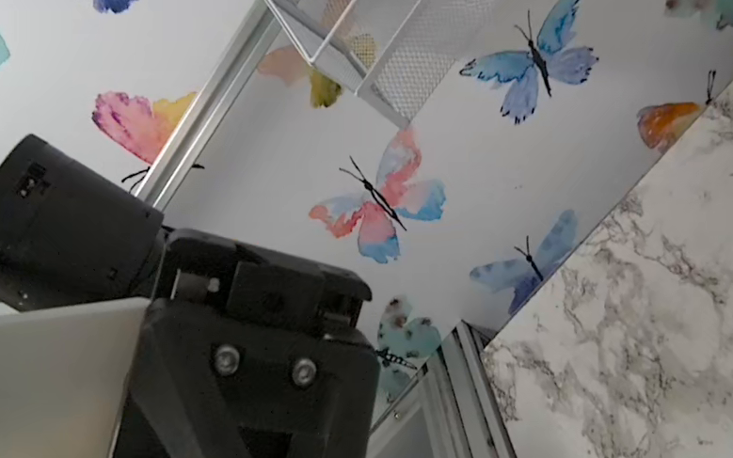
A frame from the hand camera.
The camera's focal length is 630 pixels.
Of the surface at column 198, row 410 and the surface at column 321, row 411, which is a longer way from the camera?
the surface at column 321, row 411
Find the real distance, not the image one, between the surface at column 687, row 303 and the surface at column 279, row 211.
~0.408 m
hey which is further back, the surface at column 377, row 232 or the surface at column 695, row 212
the surface at column 377, row 232
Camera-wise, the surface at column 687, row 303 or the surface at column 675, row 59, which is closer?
the surface at column 687, row 303
